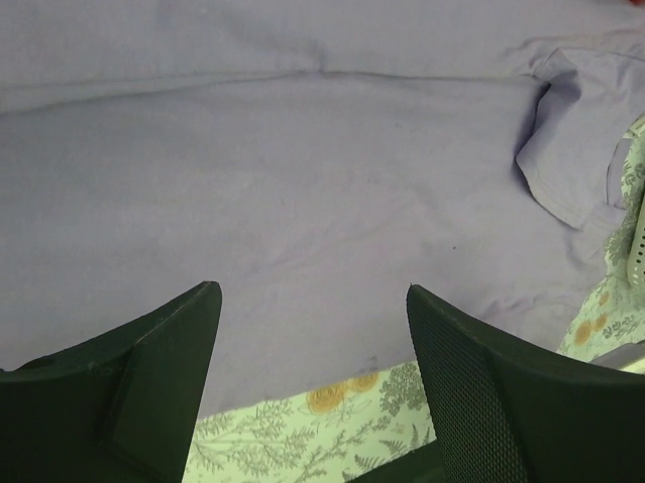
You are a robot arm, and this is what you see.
The point at 561,436 — depth? Roughly is fine.
The camera is 6 centimetres from the point at 561,436.
Give the depth of the point at 537,185 relative to the camera. Roughly is fine.
About 40 centimetres from the camera.
Compare the depth of the point at 415,404 and the point at 178,232. Which is farther?
It's the point at 415,404.
please estimate depth for the point at 111,279
Roughly is fine.
The camera is 24 centimetres from the point at 111,279.
Give me the range from the camera to the point at 22,227. Roughly is fine.
It's 21 centimetres away.
